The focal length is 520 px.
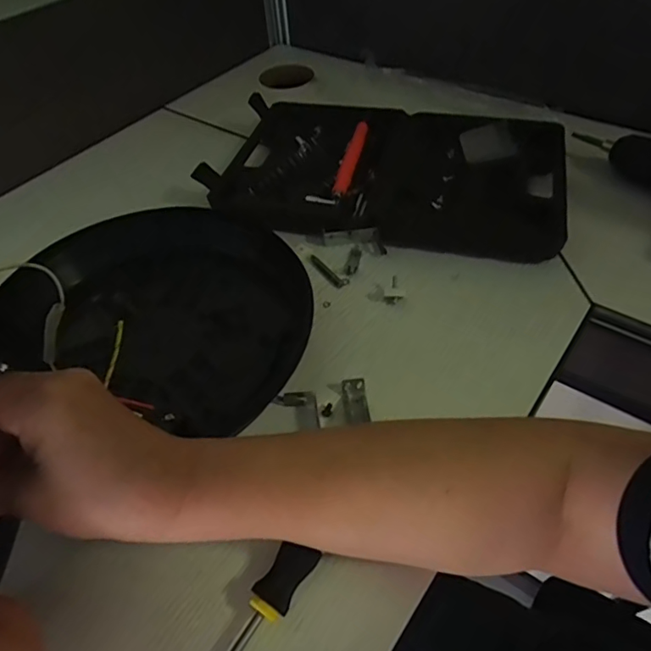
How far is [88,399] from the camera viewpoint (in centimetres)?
23.0

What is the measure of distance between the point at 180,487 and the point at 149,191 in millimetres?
426

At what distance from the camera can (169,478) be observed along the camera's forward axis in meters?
0.228

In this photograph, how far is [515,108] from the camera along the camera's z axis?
61.3 centimetres

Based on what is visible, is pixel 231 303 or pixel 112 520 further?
pixel 231 303

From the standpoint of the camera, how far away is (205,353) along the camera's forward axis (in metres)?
0.411

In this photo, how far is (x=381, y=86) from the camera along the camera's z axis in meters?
0.709

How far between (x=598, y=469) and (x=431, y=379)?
0.510 ft

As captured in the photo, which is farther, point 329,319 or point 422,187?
point 422,187

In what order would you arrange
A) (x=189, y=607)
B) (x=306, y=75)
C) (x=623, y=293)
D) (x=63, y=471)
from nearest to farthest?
(x=63, y=471)
(x=189, y=607)
(x=623, y=293)
(x=306, y=75)

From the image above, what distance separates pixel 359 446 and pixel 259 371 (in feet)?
0.466

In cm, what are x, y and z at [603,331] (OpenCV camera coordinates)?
(23.4, 0.5, 43.7)

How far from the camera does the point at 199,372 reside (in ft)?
1.312

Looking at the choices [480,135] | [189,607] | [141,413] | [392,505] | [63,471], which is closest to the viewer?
[63,471]

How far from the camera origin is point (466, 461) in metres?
0.266

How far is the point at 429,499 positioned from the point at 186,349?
0.236 metres

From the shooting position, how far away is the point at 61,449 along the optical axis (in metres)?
0.215

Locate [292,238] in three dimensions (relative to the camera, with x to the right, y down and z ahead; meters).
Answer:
(-0.033, -0.085, 0.507)

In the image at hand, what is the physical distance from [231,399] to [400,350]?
0.138m

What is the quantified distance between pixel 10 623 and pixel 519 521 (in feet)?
0.767

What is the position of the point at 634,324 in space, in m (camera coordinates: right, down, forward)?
(0.247, -0.001, 0.417)

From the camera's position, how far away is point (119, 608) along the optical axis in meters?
0.297

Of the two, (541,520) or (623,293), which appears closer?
(541,520)
